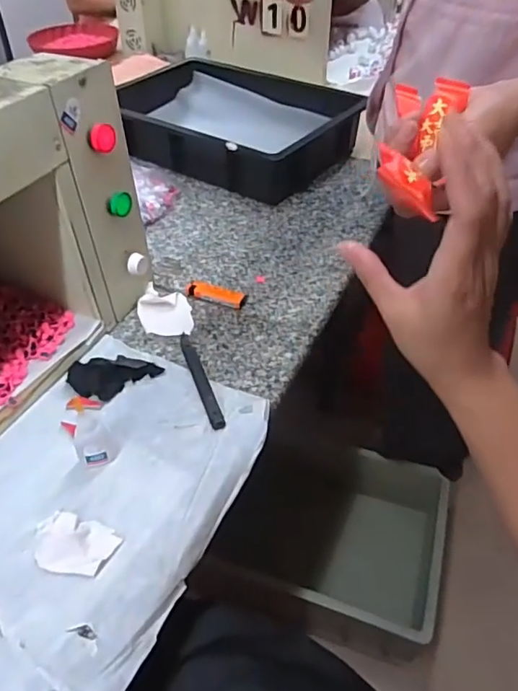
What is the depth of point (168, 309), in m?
0.65
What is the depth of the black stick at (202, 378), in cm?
58.1
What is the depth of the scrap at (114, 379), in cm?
57.4
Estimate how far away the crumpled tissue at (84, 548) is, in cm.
44.6
